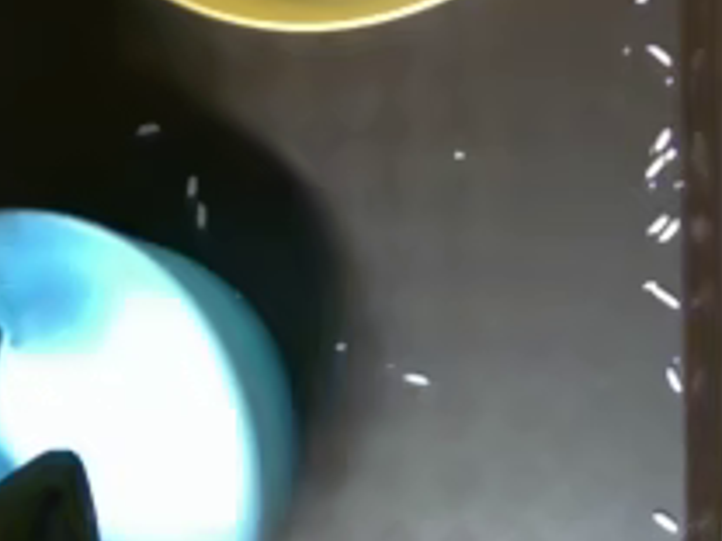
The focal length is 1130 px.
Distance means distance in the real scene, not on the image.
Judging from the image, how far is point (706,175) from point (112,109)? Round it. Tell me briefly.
Roughly 16 cm.
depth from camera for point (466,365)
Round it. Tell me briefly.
28 cm from the camera.
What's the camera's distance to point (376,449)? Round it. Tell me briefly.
Close to 29 cm.
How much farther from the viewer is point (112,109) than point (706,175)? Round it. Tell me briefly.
Close to 6 cm.
